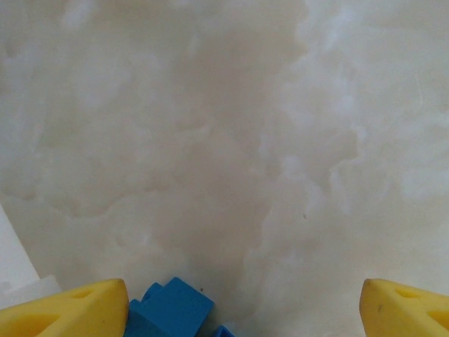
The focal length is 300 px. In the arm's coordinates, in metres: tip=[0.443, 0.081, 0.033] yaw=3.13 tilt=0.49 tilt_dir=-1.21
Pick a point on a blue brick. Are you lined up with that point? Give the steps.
Blue brick: at (167, 315)
Going straight down, the gripper lands at: (255, 272)
Error right in the image ≈ -0.027 m
Error up in the image ≈ -0.009 m
Image right, in the arm's axes = (cos(yaw), sin(yaw)) = (cos(3.13), sin(3.13)) = (-1.000, 0.012)
Image up, in the arm's axes = (-sin(yaw), cos(yaw)) = (-0.012, -1.000)
Move = error right × image right + error up × image up = -0.027 × (-1.000, 0.012) + (-0.009) × (-0.012, -1.000) = (0.027, 0.009) m
Goal = tip + move = (0.443, 0.081) + (0.027, 0.009) = (0.470, 0.090) m
Distance to move = √(0.027² + 0.009²) = 0.028 m
Lined up (within 0.02 m)? 0.028 ≥ 0.02, so no
